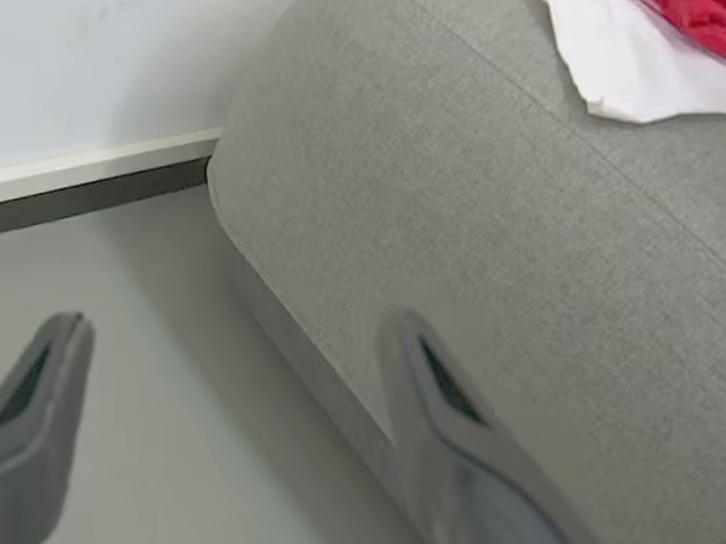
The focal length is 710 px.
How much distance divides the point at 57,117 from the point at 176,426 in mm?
267

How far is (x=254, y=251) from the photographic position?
527 millimetres

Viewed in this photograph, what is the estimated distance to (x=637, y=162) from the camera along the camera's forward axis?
0.38m

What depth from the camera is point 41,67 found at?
19.15 inches

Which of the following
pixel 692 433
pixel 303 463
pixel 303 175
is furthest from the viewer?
pixel 303 463

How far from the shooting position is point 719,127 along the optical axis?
402 millimetres

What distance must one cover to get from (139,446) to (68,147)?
260 mm

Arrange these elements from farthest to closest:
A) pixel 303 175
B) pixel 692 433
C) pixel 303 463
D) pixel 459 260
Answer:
pixel 303 463, pixel 303 175, pixel 459 260, pixel 692 433

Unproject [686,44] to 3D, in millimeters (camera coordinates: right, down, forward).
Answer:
(178, -128, 433)

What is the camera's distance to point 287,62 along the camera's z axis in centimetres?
46.7

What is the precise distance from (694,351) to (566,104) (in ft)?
0.45

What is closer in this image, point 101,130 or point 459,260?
point 459,260

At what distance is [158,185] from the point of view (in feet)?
2.24

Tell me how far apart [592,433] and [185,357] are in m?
0.33

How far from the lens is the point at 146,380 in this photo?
1.804 feet

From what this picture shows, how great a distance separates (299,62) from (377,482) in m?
0.34

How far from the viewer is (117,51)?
529 millimetres

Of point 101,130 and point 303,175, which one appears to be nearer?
point 303,175

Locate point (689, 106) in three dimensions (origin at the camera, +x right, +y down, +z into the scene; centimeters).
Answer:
(16.4, -8.5, 39.8)

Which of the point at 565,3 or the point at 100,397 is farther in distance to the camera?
the point at 100,397

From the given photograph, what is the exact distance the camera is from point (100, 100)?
21.73 inches

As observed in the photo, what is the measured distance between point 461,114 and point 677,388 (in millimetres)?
174

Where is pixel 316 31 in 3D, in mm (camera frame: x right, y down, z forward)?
(-30, -154, 453)
